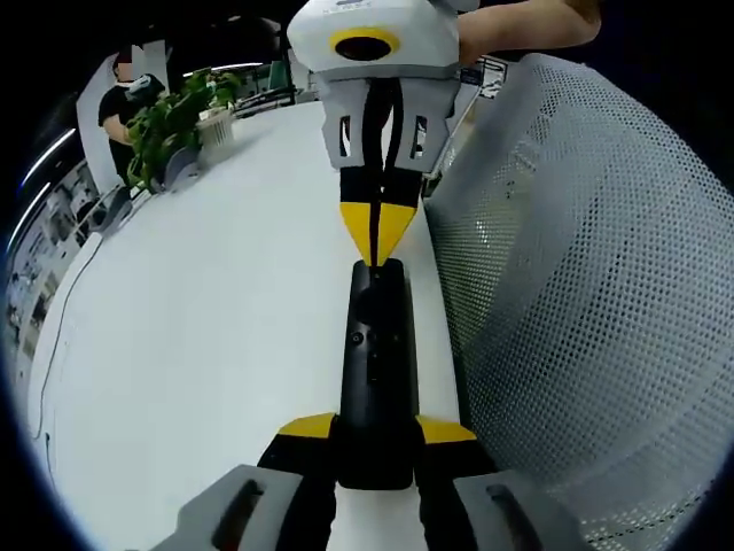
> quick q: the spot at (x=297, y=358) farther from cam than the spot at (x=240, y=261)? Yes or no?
No
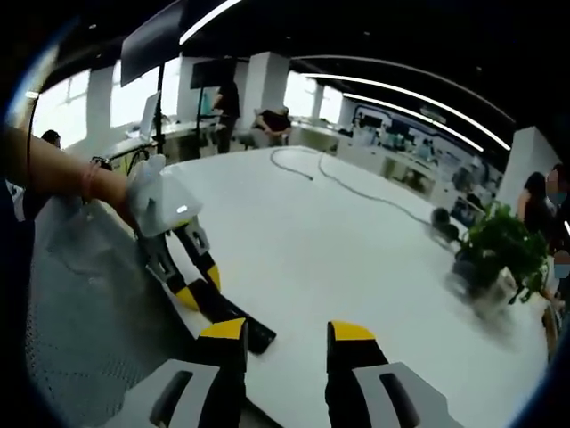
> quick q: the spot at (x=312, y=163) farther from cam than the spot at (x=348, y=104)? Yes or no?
No
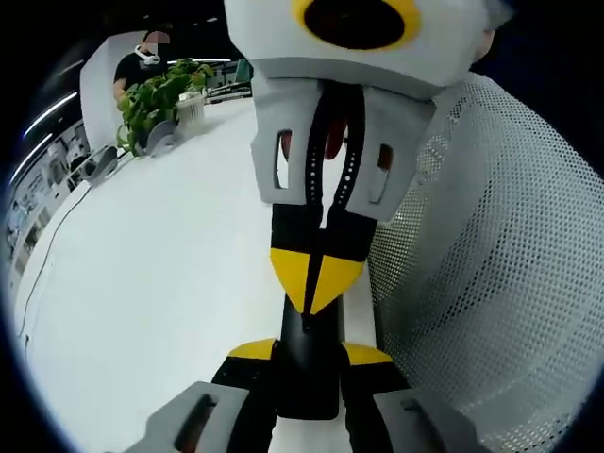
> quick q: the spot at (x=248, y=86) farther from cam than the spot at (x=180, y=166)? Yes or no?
Yes
